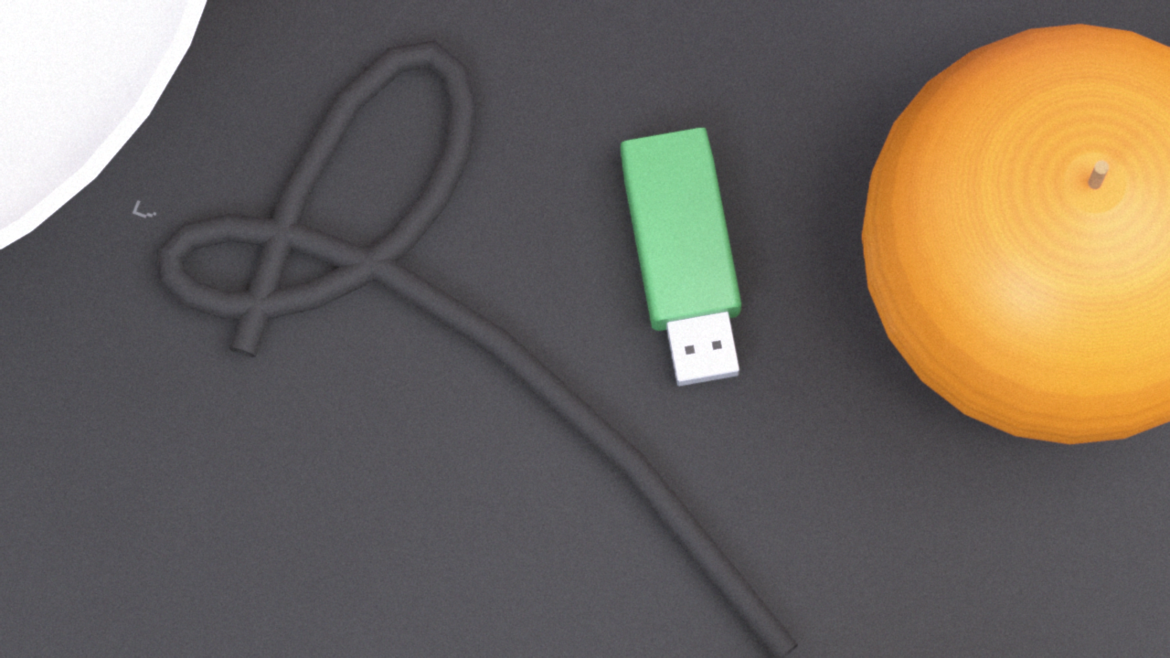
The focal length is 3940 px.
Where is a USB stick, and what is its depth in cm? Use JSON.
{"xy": [684, 250], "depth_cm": 75.7}
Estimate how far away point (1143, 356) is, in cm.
70.0
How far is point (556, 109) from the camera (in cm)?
77.4
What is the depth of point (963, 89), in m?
0.712
